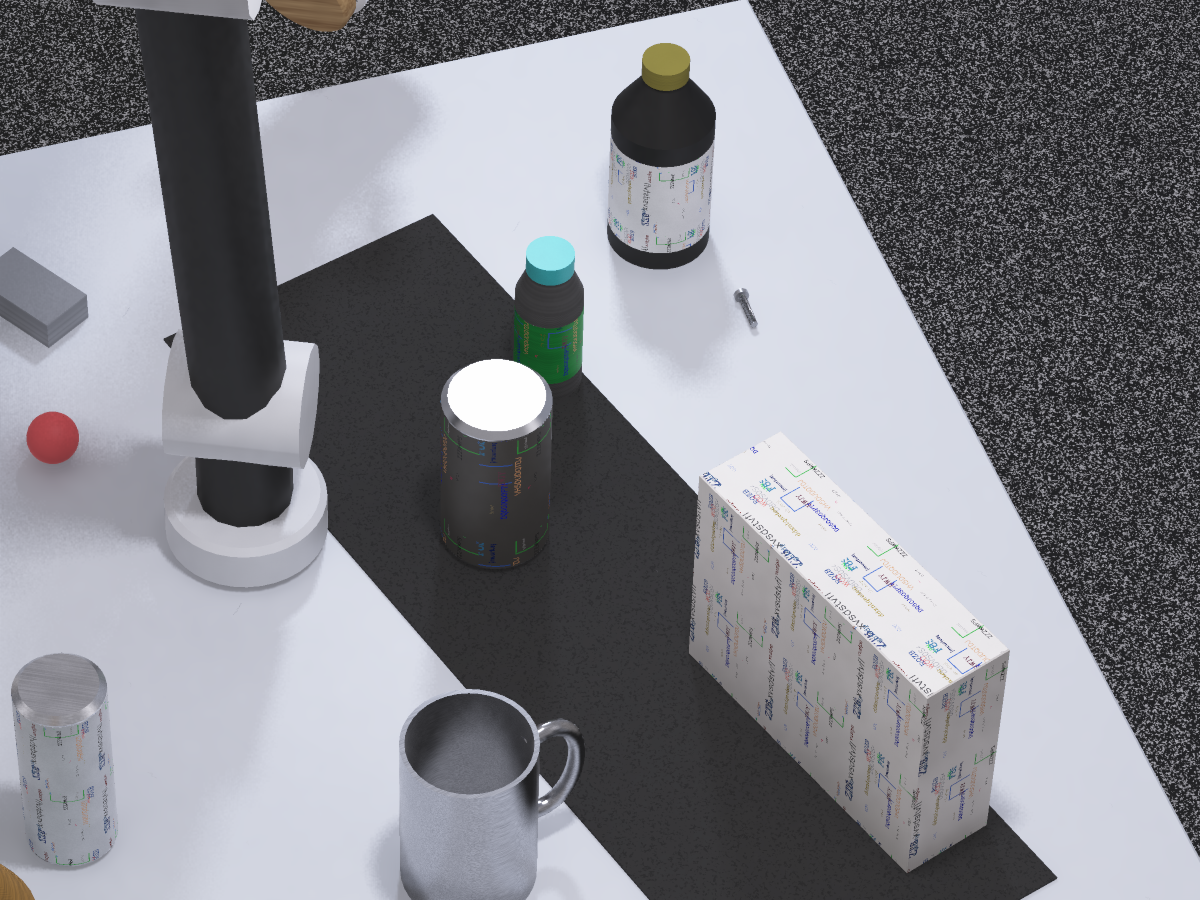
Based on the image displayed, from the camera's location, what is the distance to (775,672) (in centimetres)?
279.1

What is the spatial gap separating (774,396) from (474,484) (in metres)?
0.251

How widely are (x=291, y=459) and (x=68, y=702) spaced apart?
0.237 meters

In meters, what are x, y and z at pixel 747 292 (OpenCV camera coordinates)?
(0.094, -0.100, 3.072)

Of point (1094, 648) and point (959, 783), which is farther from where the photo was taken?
point (1094, 648)

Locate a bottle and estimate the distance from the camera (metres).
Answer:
[661,164], 3.026 metres

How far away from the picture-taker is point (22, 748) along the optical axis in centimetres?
269.1

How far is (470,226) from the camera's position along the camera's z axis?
10.227 ft

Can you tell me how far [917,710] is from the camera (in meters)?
2.667

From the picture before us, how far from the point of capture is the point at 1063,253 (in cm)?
416.1

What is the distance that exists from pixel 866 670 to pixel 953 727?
0.058 meters

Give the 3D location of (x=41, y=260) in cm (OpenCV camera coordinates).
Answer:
(-35.7, -12.1, 308.7)

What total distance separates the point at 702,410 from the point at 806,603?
31.7cm

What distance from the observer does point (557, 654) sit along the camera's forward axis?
287.3cm

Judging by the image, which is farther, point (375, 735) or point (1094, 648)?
point (1094, 648)

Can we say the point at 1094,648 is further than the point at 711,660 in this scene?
Yes

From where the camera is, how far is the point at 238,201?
2.620 metres

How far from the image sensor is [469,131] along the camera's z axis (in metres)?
3.177
